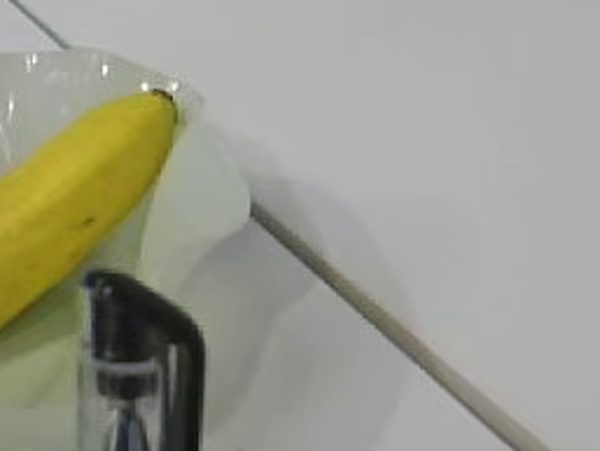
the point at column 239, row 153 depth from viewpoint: 44.6 cm
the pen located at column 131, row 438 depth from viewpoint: 10.6 cm
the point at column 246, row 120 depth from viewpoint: 46.3 cm
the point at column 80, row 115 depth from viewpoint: 38.2 cm
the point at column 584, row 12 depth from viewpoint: 48.5 cm
